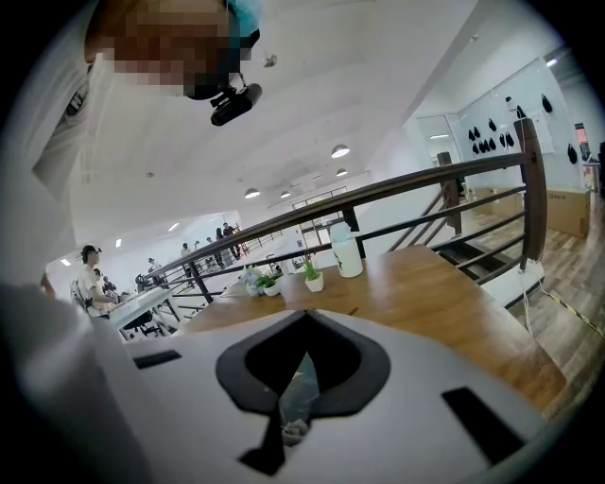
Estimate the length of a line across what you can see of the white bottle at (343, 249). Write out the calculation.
Physical size ~ 7.9 cm
Opposite edges: (333, 253), (357, 246)
Size in pixels = sqrt((357 - 333)**2 + (253 - 246)**2) = 25 px
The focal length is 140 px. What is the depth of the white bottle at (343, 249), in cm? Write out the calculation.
Depth = focal length * physical size / size in pixels = 140 * 7.9 / 25 = 44.2 cm
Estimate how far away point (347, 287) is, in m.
0.41
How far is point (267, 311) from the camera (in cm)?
42.5
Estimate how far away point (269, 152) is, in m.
4.03
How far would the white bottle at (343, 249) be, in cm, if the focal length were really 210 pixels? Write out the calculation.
Depth = focal length * physical size / size in pixels = 210 * 7.9 / 25 = 66.4 cm
